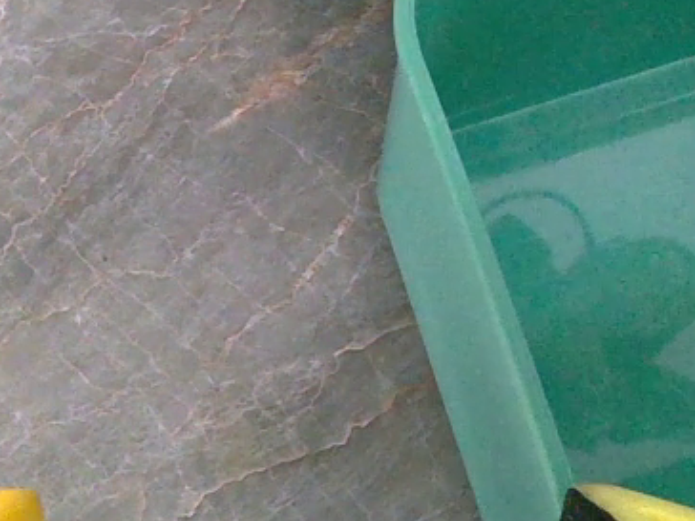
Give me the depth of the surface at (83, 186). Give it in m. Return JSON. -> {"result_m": 0.227}
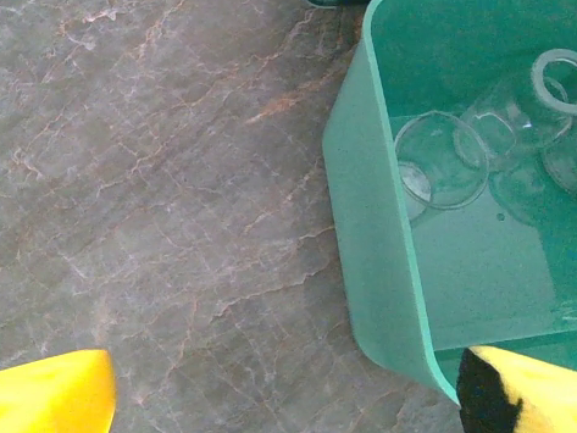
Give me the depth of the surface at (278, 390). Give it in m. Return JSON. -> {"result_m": 0.265}
